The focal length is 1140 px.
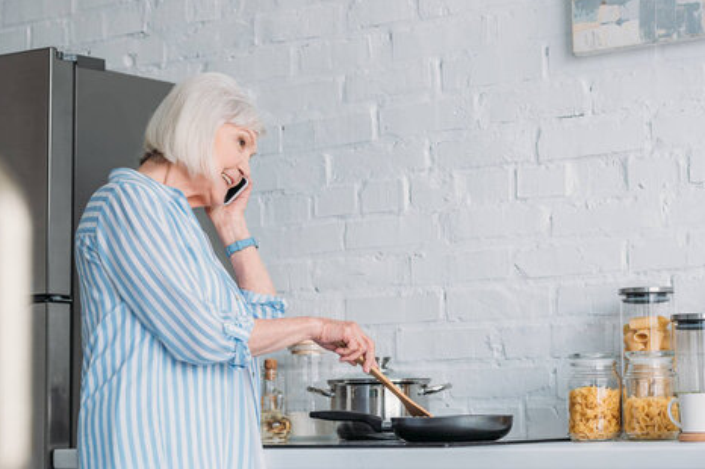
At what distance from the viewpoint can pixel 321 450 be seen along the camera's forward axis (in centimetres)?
223

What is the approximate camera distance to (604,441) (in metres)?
2.35

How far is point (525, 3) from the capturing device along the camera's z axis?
279 cm

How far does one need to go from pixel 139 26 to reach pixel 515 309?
4.66 ft

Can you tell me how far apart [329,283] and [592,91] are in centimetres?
84

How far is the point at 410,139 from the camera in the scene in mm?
2898

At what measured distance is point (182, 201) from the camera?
2.18 metres

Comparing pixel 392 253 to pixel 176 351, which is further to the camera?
pixel 392 253

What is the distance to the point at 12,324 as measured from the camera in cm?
33

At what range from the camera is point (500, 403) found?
2.73m

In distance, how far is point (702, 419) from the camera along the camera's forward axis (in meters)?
2.14

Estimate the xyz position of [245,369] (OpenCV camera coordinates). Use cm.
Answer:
(-21, 27, 225)

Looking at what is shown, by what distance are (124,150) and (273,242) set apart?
465mm

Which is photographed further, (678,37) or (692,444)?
(678,37)

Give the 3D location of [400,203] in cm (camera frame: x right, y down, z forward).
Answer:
(12, -8, 289)

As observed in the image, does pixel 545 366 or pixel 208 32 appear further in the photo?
pixel 208 32

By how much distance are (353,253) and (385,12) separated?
64 centimetres

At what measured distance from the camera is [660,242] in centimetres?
258

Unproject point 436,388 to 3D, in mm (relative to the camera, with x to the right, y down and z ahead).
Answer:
(187, 342, 2538)

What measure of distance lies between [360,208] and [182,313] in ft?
3.35

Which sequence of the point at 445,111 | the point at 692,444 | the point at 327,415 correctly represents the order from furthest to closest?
the point at 445,111
the point at 327,415
the point at 692,444

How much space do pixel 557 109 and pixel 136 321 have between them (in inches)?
46.6

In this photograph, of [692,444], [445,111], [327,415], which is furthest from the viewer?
[445,111]
